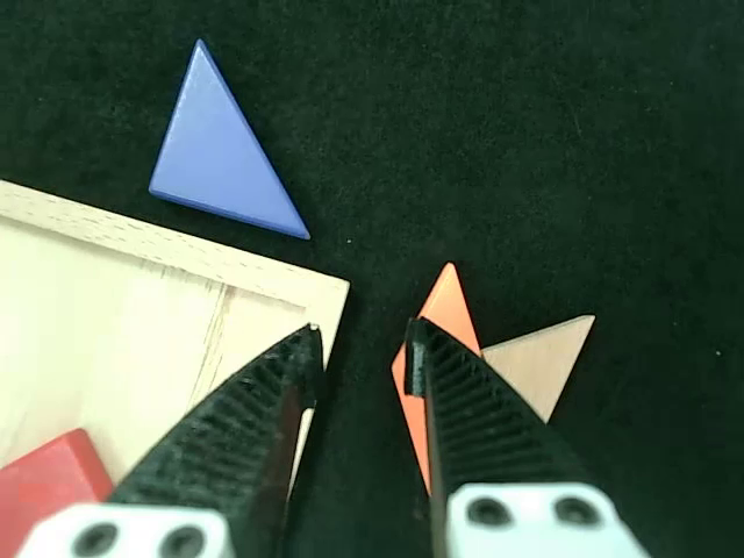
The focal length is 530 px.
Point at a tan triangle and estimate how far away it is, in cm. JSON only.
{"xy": [541, 362], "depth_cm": 14.7}
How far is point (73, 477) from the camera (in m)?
0.144
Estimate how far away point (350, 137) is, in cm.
16.0
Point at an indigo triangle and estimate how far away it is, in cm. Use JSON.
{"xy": [222, 152], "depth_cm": 15.2}
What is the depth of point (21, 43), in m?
0.161
